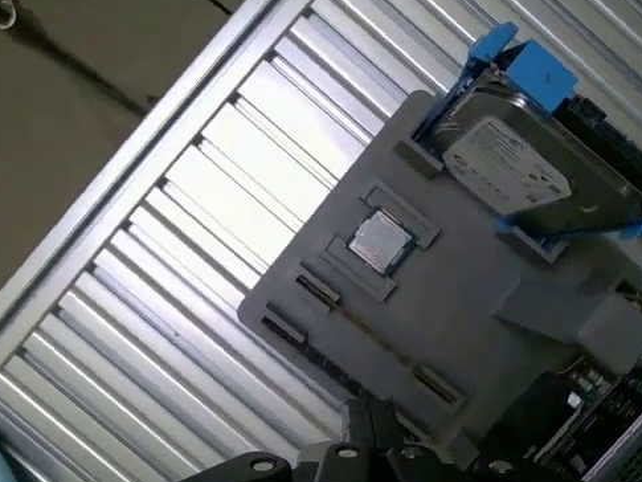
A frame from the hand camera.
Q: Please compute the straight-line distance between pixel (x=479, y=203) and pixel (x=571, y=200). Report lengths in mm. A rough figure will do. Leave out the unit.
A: 104
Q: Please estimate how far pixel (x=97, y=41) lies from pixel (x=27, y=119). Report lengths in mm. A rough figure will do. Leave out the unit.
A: 228
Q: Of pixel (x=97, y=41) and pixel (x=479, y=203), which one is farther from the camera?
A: pixel (x=97, y=41)
